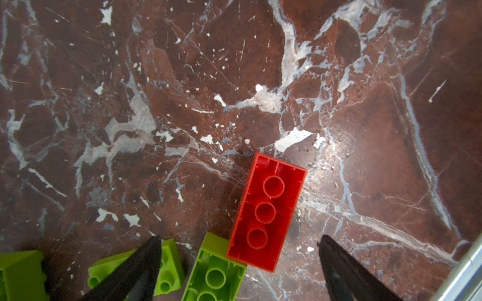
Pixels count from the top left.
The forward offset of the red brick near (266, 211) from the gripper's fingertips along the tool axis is 0.017 m.
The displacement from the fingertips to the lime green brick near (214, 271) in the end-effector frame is 0.016 m to the left, 0.029 m down and 0.005 m forward.
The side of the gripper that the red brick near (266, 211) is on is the right.
